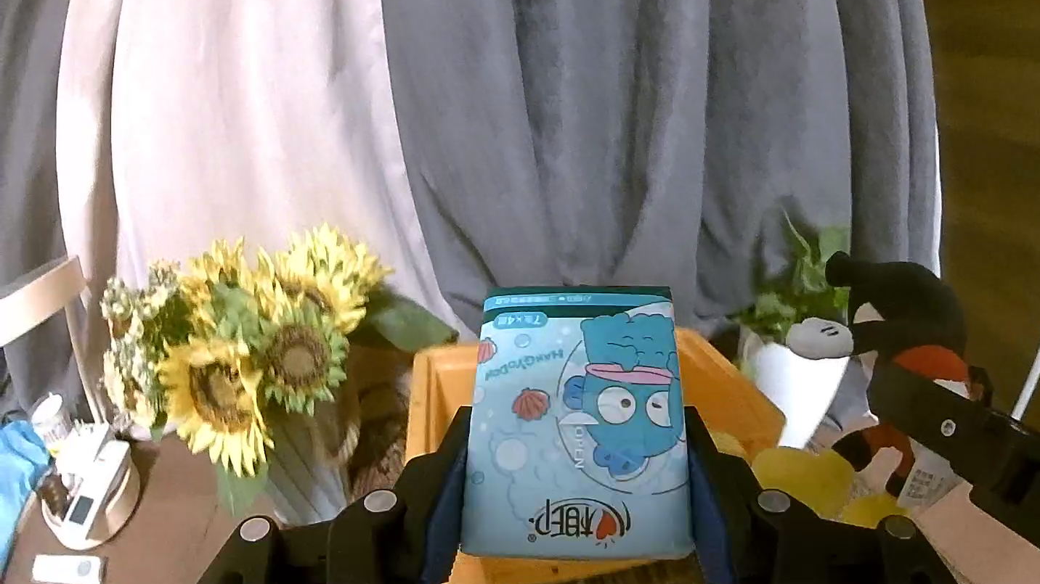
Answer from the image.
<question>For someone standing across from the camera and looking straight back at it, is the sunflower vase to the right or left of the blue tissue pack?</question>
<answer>right</answer>
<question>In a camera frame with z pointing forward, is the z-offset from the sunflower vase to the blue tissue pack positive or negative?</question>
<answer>negative</answer>
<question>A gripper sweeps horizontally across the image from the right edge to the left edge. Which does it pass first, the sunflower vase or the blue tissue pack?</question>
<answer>the blue tissue pack</answer>
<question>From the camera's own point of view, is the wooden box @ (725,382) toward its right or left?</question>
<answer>right</answer>
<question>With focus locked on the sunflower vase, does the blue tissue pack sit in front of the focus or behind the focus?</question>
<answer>in front of the focus</answer>
